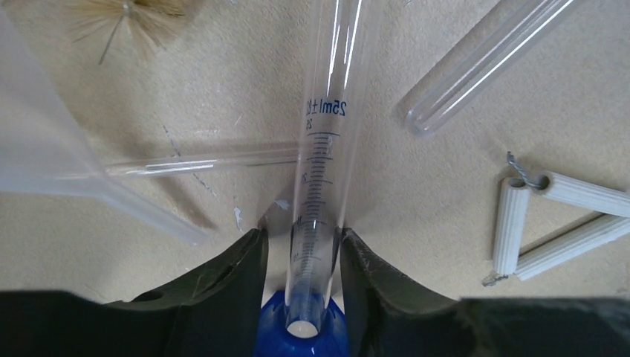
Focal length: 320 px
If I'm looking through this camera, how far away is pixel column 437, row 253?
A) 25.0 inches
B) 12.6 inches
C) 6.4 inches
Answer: C
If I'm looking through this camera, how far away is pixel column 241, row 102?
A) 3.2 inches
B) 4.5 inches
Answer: B
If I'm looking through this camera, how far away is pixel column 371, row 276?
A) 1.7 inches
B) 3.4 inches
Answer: B
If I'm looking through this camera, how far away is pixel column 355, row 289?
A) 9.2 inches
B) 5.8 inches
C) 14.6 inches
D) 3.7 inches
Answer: D
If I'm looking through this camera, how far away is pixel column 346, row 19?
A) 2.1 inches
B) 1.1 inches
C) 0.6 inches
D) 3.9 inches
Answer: D
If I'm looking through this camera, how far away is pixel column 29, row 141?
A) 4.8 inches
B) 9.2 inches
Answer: A
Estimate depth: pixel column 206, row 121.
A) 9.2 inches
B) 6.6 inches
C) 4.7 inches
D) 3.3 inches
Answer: C
